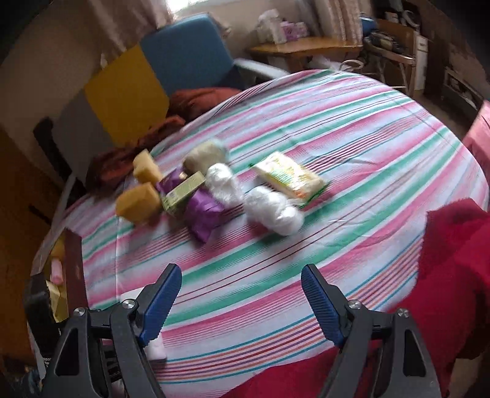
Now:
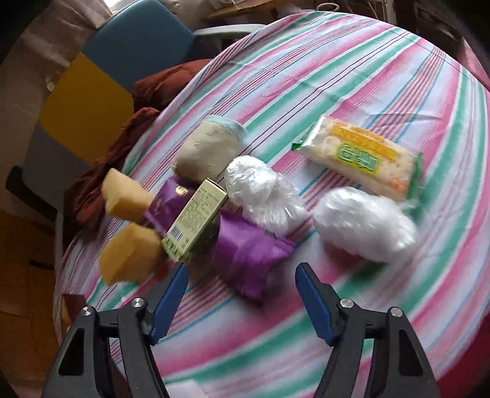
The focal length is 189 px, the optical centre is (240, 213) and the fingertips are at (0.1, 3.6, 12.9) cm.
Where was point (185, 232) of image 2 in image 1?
[176, 195]
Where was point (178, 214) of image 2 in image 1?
[176, 186]
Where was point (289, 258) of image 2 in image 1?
[228, 222]
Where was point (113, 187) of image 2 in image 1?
[142, 160]
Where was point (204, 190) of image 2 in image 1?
[194, 177]
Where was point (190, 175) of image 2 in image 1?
[190, 168]
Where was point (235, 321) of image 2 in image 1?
[186, 254]
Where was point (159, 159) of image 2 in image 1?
[175, 156]
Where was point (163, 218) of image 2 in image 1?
[166, 188]
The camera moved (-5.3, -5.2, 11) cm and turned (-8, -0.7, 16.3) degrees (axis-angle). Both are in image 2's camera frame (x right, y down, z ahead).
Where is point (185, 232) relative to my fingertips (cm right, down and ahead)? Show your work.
Match in image 1: (176, 195)
Lens distortion: small
Corrected for the turn = (176, 195) rotated by (8, 0.7, -16.3) degrees = (171, 187)
Parallax in y = 187 − 232 = -45 px
Pixels from centre = 187 − 213 = -26 px
Depth = (focal length × move down − pixels from centre × move ahead) / parallax = (189 × (-5.2) − (-26) × 11) / (-45) = (-982.8 − (-286)) / (-45) = -696.8 / (-45) = 15.5 cm
Right of the camera ≈ -4.7 cm
Down from the camera ≈ 1.6 cm
Offset = (right, down, depth) − fingertips = (-4.7, 1.6, 15.5) − (0.1, 3.6, 12.9) = (-4.8, -2.0, 2.6) cm
Between the fingers? no
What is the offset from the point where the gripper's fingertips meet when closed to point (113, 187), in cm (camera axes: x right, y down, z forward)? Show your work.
Match in image 1: (142, 160)
Lens distortion: large, but it mostly cancels out here
Corrected for the turn = (142, 160) rotated by (8, 0.7, -16.3) degrees = (126, 162)
Parallax in y = 162 − 187 = -25 px
Pixels from centre = 162 − 213 = -51 px
Depth = (focal length × move down − pixels from centre × move ahead) / parallax = (189 × (-5.2) − (-51) × 11) / (-25) = (-982.8 − (-561)) / (-25) = -421.8 / (-25) = 16.9 cm
Right of the camera ≈ -13.8 cm
Down from the camera ≈ -2.9 cm
Offset = (right, down, depth) − fingertips = (-13.8, -2.9, 16.9) − (0.1, 3.6, 12.9) = (-13.9, -6.5, 4.0) cm
Between the fingers? no
